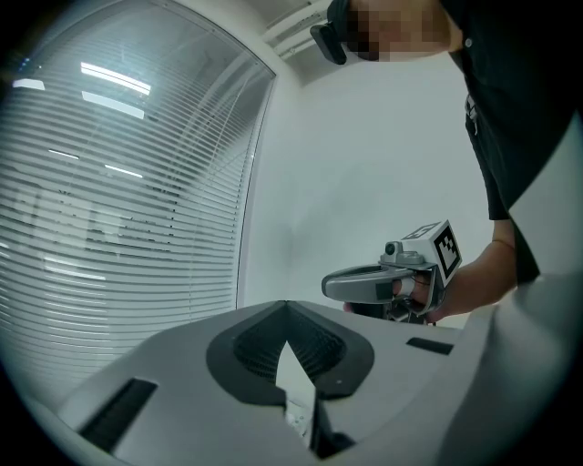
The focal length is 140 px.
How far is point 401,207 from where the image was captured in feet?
1.372

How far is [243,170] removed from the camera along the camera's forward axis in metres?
0.529

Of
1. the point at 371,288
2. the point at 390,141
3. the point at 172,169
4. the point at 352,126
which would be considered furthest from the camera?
the point at 352,126

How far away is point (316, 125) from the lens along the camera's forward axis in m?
0.702

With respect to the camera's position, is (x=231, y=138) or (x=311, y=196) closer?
(x=231, y=138)

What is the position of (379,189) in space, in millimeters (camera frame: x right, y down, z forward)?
(347, -171, 471)

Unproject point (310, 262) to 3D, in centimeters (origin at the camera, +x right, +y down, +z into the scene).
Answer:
(8.8, 13.2, 60.7)

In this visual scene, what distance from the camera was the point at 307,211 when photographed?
2.134 ft

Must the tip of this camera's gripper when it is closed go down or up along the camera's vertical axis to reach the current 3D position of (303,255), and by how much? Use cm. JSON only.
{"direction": "down", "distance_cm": 4.9}

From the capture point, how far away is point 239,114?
49.4 cm

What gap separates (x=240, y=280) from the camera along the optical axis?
49.4 centimetres

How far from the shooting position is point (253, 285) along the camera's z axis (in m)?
0.527

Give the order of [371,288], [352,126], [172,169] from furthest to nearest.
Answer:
[352,126]
[172,169]
[371,288]

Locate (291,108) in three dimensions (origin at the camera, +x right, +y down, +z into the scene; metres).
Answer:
(0.009, -0.907, 0.796)

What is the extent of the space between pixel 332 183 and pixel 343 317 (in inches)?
24.09

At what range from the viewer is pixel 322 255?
0.580 meters

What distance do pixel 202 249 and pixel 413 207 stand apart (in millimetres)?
737

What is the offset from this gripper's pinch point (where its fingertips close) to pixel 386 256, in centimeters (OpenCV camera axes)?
(14.3, -1.7, 7.9)

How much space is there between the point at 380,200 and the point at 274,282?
1.850 feet

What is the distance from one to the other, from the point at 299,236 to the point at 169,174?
56.2cm

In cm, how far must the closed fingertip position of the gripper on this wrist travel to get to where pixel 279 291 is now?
56.6

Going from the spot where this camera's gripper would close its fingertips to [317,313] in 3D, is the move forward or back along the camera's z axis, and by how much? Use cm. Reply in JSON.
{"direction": "back", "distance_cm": 2.6}

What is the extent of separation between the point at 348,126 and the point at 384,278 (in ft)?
2.594

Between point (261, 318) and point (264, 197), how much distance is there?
559 mm

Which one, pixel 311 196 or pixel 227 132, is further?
pixel 311 196

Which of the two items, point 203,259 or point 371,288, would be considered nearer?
point 371,288

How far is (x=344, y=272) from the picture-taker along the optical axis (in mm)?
198
